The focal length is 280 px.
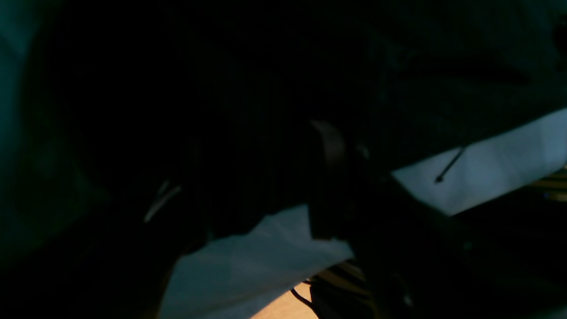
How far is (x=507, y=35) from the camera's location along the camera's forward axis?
30.0cm

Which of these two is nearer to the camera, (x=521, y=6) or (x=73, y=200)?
(x=73, y=200)

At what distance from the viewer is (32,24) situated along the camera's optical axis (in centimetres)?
11.7

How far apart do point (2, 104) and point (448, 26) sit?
318 mm

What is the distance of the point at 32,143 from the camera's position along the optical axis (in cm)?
11.7

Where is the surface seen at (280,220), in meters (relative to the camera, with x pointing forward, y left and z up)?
(0.181, 0.002, -0.041)

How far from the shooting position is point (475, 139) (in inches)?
10.89

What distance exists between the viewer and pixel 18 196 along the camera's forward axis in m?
0.114

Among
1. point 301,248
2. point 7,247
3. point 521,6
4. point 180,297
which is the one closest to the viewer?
point 7,247

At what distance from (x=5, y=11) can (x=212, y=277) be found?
161mm

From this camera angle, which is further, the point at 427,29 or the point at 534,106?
the point at 534,106

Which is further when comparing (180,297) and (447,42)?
(447,42)

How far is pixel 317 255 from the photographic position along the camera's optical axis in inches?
7.71

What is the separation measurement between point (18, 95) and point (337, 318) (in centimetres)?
40.3

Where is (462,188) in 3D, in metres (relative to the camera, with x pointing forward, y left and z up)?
(0.272, -0.174, -0.028)

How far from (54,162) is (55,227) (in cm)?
3.0

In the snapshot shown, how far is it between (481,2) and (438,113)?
0.147 metres

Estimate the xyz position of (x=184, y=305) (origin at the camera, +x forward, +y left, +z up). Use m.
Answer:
(0.152, 0.057, -0.083)

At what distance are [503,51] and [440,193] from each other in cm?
17.2

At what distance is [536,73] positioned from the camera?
326 millimetres

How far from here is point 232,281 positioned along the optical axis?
0.165 m

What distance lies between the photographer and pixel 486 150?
0.973 ft

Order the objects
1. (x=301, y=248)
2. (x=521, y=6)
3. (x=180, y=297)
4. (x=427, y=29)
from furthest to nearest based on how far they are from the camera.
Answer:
(x=521, y=6), (x=427, y=29), (x=301, y=248), (x=180, y=297)
